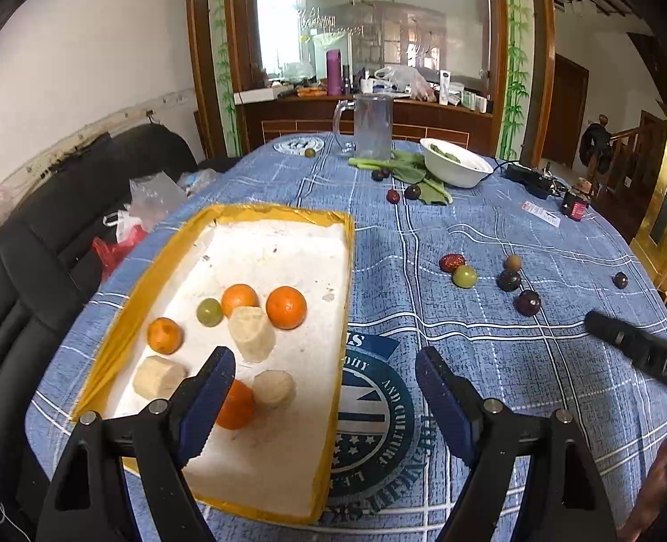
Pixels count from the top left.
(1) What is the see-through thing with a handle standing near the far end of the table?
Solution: A clear pitcher or mug
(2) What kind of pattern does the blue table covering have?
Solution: White lines and printed lettering
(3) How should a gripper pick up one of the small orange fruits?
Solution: Gently, around its sides, without squeezing hard
(4) Which object, the spot at pixel (x=482, y=225) or the white bowl at pixel (x=455, y=168), has more distance to the camera?
Solution: The white bowl
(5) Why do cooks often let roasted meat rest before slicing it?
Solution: Resting helps the meat hold on to its juices when it is cut.
(6) Estimate the true distance between the white bowl at pixel (x=455, y=168) and the spot at pixel (x=482, y=225). Answer in centimetres. No need to be exact.
Solution: 13cm
